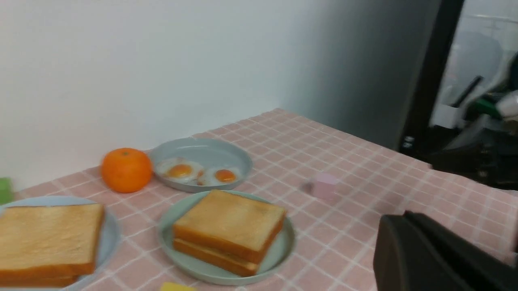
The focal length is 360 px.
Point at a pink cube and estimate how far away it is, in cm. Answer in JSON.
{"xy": [324, 182], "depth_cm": 65.8}
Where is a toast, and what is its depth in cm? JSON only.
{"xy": [231, 223], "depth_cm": 47.9}
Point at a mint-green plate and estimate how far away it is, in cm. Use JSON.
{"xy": [204, 271], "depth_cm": 45.7}
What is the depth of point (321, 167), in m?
0.781
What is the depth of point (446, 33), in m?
1.062
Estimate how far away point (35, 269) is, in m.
0.387
